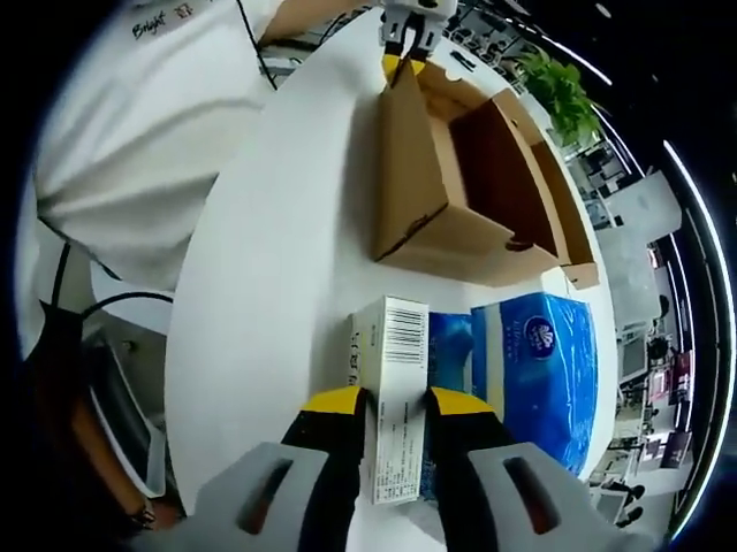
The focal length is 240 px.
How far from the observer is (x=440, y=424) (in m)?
0.076

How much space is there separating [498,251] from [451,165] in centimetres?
18.8

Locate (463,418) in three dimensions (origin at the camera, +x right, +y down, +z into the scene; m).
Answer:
(0.028, 0.052, 0.078)

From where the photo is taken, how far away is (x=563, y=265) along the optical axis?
20.1cm

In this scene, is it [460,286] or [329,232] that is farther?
[460,286]

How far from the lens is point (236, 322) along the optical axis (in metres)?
0.139

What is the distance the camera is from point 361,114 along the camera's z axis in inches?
10.22

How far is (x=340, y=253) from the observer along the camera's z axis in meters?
0.192

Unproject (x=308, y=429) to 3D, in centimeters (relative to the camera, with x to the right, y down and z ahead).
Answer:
(-2.7, 5.1, 6.8)

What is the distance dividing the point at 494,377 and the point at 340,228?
0.160 meters

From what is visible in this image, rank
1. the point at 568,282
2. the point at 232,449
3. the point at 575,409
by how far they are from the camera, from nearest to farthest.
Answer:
the point at 575,409, the point at 232,449, the point at 568,282

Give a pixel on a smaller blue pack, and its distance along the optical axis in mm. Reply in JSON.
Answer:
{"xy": [449, 345], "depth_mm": 150}

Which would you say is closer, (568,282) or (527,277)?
(527,277)

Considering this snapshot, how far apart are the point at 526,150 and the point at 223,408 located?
497mm

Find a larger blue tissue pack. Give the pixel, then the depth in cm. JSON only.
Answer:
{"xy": [536, 368], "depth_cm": 9.1}

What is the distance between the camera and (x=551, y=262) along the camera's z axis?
0.643 feet

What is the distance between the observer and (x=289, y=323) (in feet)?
0.514

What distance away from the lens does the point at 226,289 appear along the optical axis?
0.462ft

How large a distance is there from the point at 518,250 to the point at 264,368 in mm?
208
